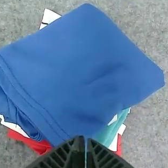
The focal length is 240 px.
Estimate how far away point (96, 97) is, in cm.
26.2
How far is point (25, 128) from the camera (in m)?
0.25
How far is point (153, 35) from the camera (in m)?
0.41
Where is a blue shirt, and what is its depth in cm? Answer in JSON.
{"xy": [74, 77], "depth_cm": 26.8}
